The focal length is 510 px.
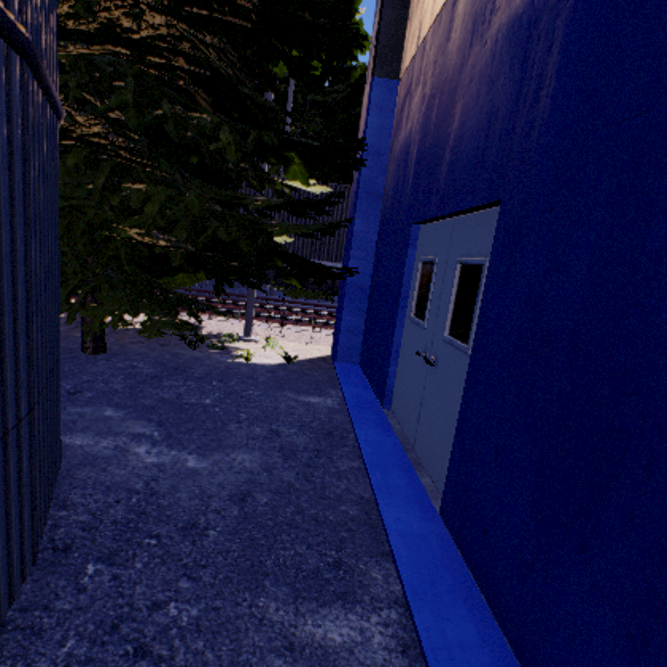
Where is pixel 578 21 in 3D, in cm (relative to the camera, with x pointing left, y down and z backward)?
(-134, -169, -307)

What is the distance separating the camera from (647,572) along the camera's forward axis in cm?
181

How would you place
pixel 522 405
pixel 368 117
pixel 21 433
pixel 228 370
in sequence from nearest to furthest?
pixel 21 433
pixel 522 405
pixel 228 370
pixel 368 117

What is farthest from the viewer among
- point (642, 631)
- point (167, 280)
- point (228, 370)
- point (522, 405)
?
point (167, 280)

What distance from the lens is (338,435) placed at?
5.92 m

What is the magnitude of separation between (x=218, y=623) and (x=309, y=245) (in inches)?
588

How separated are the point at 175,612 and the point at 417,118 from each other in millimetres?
6716

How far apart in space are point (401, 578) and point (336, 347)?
6970 mm

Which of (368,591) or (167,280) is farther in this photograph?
(167,280)

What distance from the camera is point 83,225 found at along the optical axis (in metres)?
6.20

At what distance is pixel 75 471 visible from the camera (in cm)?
414

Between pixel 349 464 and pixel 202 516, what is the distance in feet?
5.94

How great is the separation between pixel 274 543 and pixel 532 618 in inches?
68.4

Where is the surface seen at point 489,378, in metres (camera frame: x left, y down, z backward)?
(-1.07, 0.33, -3.53)

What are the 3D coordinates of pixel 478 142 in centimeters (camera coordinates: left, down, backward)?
(-121, -156, -453)

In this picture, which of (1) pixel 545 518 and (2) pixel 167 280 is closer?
(1) pixel 545 518

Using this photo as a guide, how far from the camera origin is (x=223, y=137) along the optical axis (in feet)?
22.5

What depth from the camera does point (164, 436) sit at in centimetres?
517

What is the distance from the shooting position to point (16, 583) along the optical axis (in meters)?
2.60

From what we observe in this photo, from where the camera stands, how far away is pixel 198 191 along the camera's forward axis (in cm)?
695

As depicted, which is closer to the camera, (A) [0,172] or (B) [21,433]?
(A) [0,172]

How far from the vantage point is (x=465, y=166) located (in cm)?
480

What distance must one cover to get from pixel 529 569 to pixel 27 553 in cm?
281
